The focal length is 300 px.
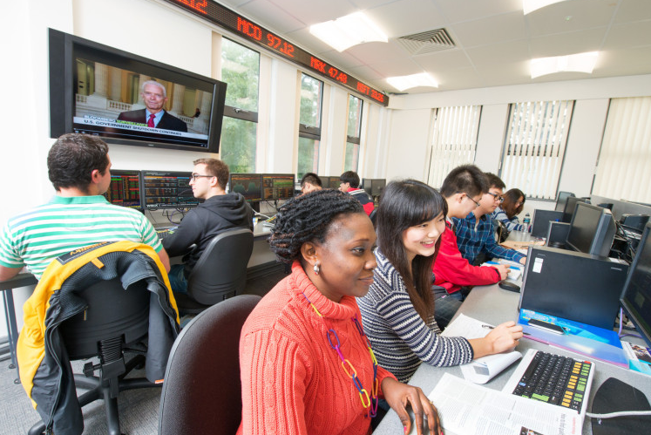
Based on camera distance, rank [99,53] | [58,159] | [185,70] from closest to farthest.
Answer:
[58,159], [99,53], [185,70]

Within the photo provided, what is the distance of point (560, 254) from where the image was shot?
1257 millimetres

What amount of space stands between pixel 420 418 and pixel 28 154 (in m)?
2.75

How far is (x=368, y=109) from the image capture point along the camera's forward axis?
230 inches

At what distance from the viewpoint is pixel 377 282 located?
992 mm

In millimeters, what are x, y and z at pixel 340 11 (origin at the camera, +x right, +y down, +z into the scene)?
(155, -2120, 3095)

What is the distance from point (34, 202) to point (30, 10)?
1229 mm

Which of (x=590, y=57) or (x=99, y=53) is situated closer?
(x=99, y=53)

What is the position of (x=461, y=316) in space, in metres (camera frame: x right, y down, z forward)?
(0.57, 0.42, 1.25)

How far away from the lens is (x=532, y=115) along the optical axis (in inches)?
209

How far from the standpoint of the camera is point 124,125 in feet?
7.85

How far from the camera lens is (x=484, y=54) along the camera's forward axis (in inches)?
156

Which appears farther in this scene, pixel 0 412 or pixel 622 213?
pixel 622 213

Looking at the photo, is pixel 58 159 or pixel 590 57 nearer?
pixel 58 159

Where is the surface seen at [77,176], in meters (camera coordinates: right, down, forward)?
(-1.11, -0.18, 1.33)

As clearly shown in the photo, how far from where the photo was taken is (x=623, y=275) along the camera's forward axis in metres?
1.15

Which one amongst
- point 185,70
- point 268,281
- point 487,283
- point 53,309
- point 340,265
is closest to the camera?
point 340,265

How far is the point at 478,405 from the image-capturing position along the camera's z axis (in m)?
0.74

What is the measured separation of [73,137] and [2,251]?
22.2 inches

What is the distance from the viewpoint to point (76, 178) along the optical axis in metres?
1.33

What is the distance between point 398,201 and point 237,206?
4.15 ft

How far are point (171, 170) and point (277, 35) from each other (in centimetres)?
210

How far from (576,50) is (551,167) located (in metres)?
2.12
